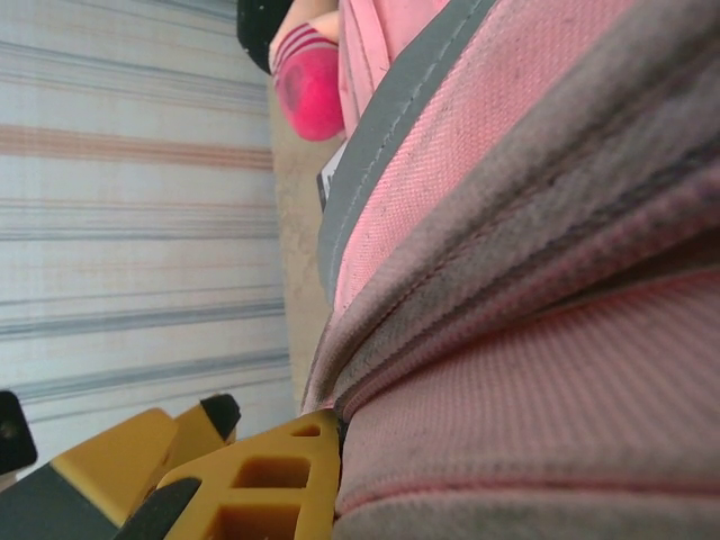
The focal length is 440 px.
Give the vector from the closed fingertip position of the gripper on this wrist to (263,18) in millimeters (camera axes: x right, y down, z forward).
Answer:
(-90, -261, 299)

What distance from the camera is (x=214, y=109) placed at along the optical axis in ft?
2.09

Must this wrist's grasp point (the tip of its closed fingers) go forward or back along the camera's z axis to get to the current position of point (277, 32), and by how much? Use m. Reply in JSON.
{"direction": "forward", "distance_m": 0.298}

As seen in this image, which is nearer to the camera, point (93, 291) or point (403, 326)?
point (403, 326)

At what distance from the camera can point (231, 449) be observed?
0.07 m

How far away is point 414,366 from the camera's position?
72 mm

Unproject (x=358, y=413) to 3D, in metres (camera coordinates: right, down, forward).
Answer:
(-0.001, 0.026, 0.078)

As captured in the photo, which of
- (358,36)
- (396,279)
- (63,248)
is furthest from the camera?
(63,248)

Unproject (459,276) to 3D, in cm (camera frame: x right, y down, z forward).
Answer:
(1.4, 0.1, 6.1)

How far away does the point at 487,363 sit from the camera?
60 millimetres

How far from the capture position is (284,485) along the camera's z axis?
0.07 meters

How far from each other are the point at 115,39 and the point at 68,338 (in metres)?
0.39

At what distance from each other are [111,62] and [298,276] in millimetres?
374

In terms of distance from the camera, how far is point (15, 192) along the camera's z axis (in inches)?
20.24

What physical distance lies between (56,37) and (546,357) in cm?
69.8

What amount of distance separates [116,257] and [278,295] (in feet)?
0.72

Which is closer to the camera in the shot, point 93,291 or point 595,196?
point 595,196

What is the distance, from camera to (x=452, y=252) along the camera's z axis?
0.204 ft

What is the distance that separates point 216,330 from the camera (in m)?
0.61

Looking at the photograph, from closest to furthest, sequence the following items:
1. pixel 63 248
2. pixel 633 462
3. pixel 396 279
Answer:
pixel 633 462, pixel 396 279, pixel 63 248

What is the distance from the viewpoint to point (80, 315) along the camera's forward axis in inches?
21.05

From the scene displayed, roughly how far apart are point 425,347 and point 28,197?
0.62m

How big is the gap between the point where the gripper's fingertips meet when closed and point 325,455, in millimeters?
25

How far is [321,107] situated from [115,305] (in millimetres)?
382

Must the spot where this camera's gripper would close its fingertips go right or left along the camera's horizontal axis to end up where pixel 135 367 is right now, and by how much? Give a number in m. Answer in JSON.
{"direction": "left", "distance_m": 0.290}

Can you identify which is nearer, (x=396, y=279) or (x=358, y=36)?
(x=396, y=279)

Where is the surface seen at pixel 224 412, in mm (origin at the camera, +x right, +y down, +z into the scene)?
(-80, 83, 253)
